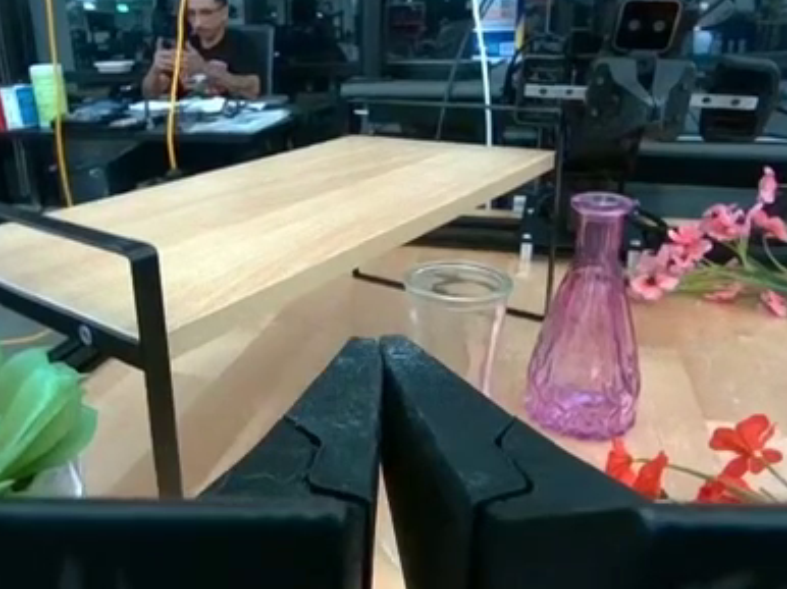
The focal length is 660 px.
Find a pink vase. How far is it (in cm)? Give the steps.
Pixel: (582, 394)
Endpoints: (583, 194), (583, 437)
Size in pixels = 437 − 194 = 243 px
True size ≈ 14.9 cm
Distance = focal length × true size ÷ size in pixels = 660 × 14.9 ÷ 243 = 40.5 cm
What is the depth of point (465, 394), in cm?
8.1
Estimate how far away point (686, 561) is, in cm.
3.4
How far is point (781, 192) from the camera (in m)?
0.642
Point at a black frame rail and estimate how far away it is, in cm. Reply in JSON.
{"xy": [145, 353], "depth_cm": 22.8}
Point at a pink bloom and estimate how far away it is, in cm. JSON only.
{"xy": [771, 298], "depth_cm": 56.7}
